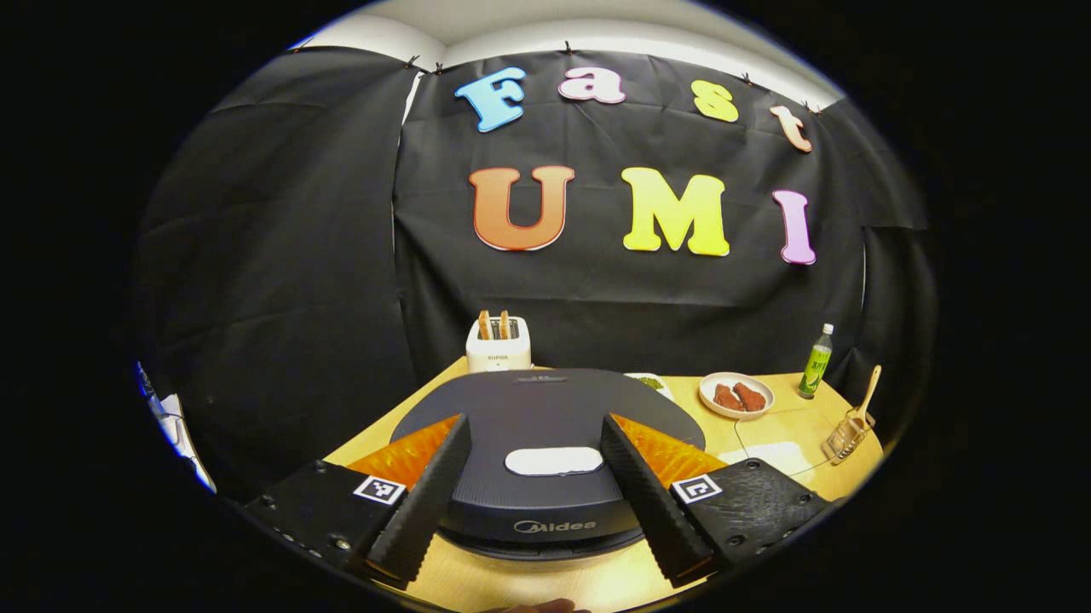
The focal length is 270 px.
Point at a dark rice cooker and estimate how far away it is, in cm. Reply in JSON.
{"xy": [545, 511], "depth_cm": 8.8}
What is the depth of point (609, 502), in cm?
9.0
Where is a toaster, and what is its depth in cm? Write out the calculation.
Location: (498, 344)
Edges: (466, 346), (529, 341)
Size in the image = sqrt((529 - 466)^2 + (346 - 341)^2) = 63 px
Physical size: about 11.2 cm
Depth = focal length * physical size / size in the image = 270 * 11.2 / 63 = 48.0 cm
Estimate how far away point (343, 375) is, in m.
0.614
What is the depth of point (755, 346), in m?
0.655
